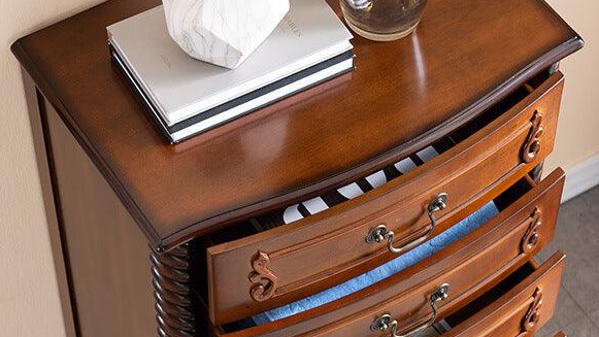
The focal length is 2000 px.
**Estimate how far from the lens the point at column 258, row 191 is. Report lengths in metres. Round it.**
Roughly 2.4 m.

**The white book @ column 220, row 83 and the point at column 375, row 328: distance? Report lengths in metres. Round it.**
Roughly 0.4 m.

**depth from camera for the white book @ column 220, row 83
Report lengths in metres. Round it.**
Roughly 2.4 m.

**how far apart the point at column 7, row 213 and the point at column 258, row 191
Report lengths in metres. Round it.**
Roughly 0.5 m.

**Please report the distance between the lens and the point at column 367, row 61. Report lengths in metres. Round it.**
Roughly 2.5 m.

